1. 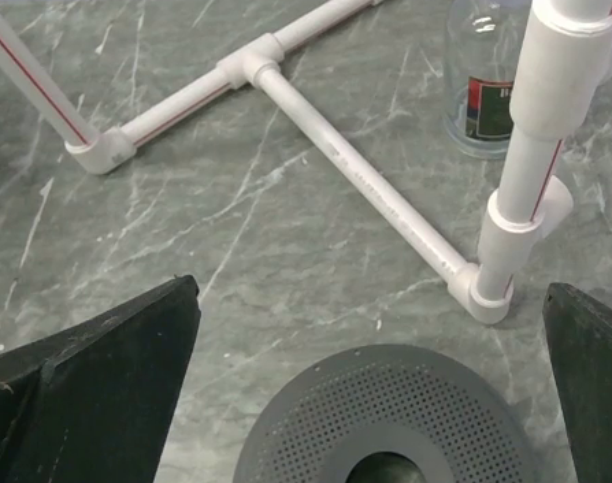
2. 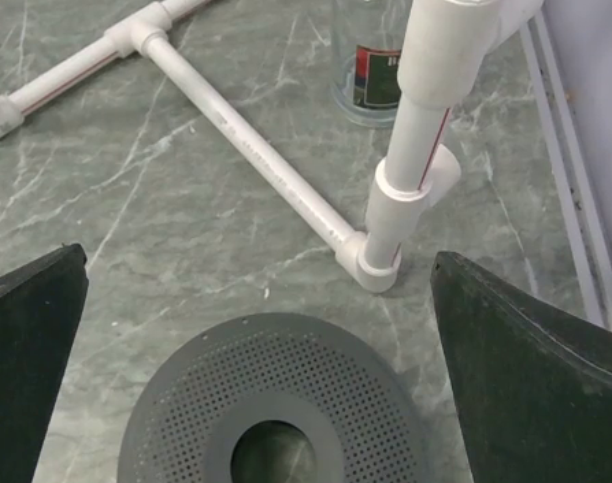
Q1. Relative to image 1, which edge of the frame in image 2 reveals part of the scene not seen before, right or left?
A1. right

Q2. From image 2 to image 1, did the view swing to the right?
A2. no

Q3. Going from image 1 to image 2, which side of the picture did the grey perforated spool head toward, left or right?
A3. left

